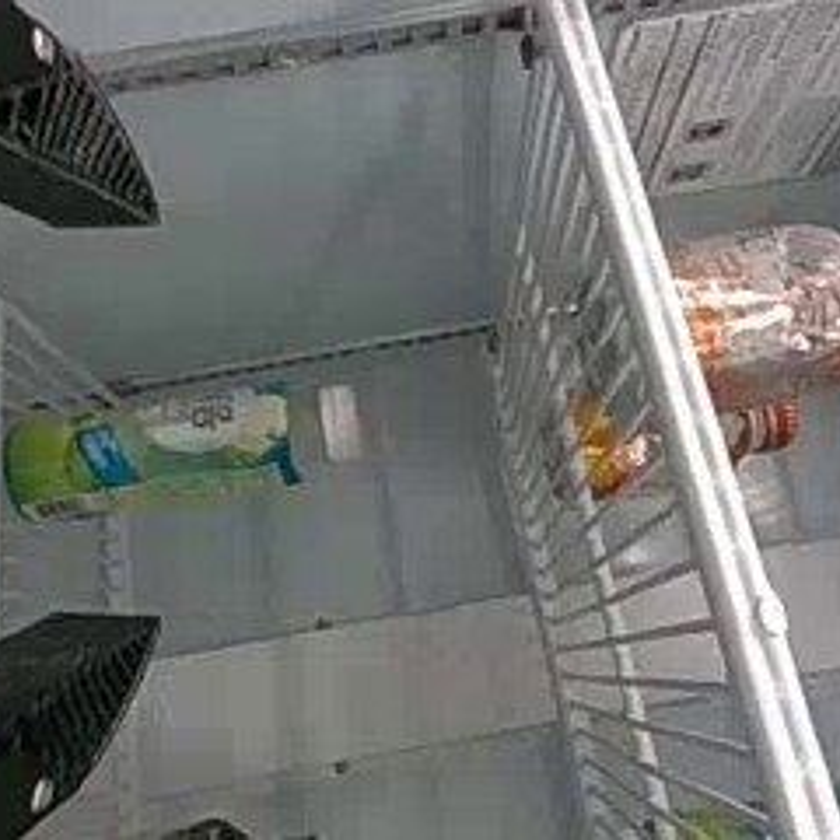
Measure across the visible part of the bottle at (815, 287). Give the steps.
Physical span ~ 5.9 cm
Opposite edges: (801, 225), (836, 382)
Apparent span = sqrt((836 - 801)**2 + (382 - 225)**2) = 161 px
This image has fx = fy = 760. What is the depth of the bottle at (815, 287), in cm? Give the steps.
Distance = focal length * physical span / apparent span = 760 * 5.9 / 161 = 27.9 cm
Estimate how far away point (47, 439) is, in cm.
37.6
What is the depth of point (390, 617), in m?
0.515
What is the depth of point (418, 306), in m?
0.510
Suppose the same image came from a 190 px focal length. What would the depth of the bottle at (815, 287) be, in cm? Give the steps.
Distance = focal length * physical span / apparent span = 190 * 5.9 / 161 = 7.0 cm
